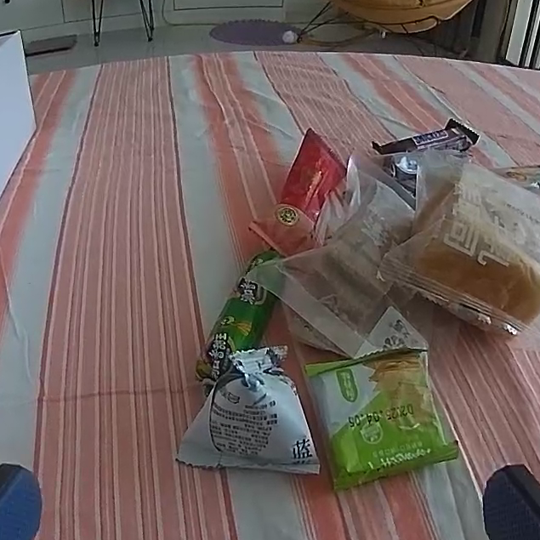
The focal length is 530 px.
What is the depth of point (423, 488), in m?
0.208
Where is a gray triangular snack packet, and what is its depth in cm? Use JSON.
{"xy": [249, 425], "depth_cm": 19.6}
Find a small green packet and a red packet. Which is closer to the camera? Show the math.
Small green packet: at (377, 406), depth ≈ 21.4 cm
Red packet: at (315, 172), depth ≈ 33.2 cm
Comparison: 21.4 < 33.2
Closer to the camera: small green packet
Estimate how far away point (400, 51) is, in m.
2.183
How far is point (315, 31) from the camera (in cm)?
216.6
